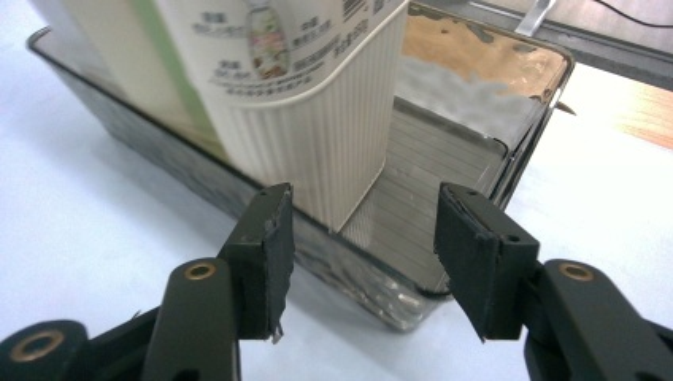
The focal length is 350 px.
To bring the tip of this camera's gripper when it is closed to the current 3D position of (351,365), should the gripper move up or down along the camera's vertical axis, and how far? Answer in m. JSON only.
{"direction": "down", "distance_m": 0.081}

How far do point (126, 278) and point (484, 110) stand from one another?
246 millimetres

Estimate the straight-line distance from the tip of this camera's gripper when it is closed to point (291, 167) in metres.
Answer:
0.036

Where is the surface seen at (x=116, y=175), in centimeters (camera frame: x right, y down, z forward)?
(-15.2, -1.0, 23.7)

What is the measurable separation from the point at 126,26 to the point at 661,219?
0.294 meters

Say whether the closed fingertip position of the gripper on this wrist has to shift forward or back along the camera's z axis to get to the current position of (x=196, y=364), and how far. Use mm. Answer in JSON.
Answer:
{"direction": "back", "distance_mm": 63}

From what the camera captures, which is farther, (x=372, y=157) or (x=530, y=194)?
(x=530, y=194)

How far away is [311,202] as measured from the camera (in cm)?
15.2

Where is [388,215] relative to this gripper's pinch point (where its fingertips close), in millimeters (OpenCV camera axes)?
(23, 9, 101)

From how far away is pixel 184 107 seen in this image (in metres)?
0.153

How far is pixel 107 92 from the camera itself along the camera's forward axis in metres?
0.170

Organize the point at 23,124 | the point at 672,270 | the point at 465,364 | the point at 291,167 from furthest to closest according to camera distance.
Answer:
the point at 23,124 > the point at 672,270 > the point at 465,364 > the point at 291,167

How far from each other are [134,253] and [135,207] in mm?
33

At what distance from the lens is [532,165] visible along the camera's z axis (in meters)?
0.230

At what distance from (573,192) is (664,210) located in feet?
0.168

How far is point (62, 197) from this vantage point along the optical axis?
0.751ft

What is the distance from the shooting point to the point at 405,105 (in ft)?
0.853

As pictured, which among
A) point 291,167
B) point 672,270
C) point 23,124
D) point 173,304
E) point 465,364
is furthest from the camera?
point 23,124

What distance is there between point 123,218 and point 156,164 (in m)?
0.041

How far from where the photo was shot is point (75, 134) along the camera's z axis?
25.9cm

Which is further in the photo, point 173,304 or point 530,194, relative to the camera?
point 530,194

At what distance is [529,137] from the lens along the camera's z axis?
15.0 cm

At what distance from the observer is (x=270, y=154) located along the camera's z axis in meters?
0.125

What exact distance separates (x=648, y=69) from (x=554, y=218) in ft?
4.581

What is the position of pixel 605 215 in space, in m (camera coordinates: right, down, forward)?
(0.165, 0.015, 0.209)

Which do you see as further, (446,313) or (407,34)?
(407,34)

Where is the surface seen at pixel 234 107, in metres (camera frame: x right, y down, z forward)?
(-0.032, -0.026, 0.108)
